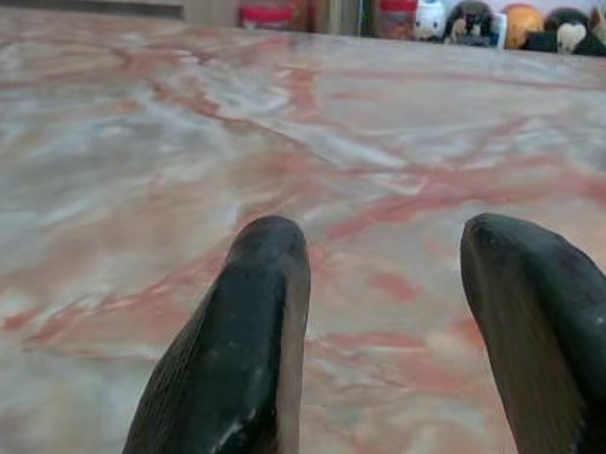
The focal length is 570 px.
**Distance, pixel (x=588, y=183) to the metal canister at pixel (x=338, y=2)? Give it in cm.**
approx. 79.6 centimeters

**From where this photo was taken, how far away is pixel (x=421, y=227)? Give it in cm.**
approx. 33.8 centimeters

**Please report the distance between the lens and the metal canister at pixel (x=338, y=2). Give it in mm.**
approx. 1063 millimeters

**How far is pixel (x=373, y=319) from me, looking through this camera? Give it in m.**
approx. 0.269 meters

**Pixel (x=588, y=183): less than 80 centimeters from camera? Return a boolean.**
true

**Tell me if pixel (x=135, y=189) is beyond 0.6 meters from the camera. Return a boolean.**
false

